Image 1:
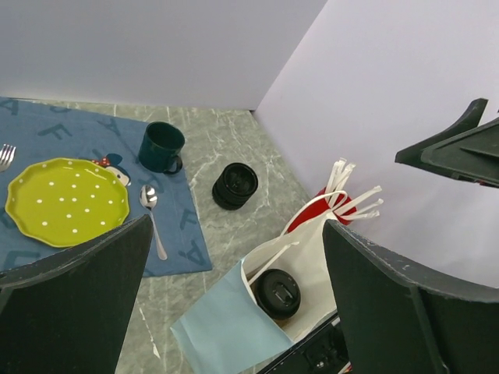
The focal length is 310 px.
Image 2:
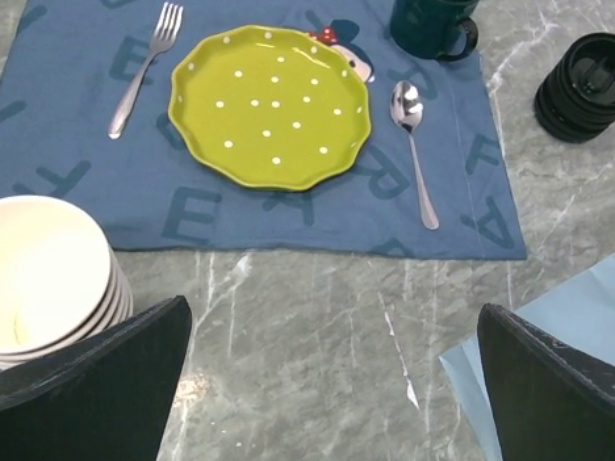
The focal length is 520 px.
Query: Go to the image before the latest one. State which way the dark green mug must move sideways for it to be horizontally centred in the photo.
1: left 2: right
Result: 2
